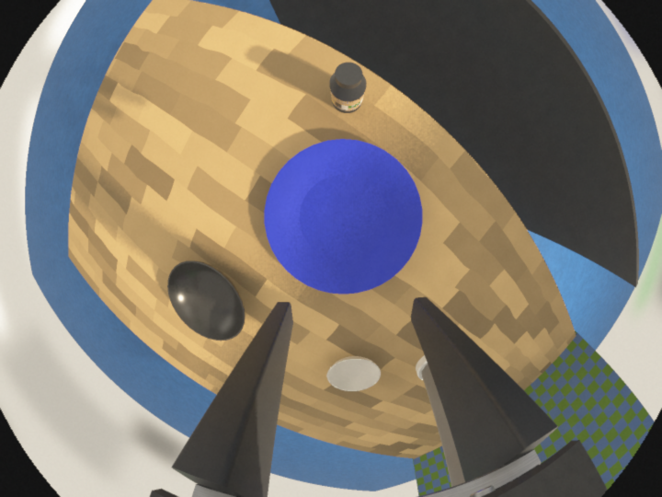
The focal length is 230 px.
The camera's distance to the bowl at 206,300 is greater than its distance to the bottle at 348,87 by 201 mm.
The distance from the camera to the plate at 343,216 is 342 mm.
In this image, the depth of the spot at 465,111 is roughly 589 mm.
Comparing the spot at 159,109 and the spot at 485,300, the more distant object is the spot at 485,300.
The plate at 343,216 and the spot at 550,344 are 767 mm apart.
The camera is separated from the spot at 422,10 by 288 mm.
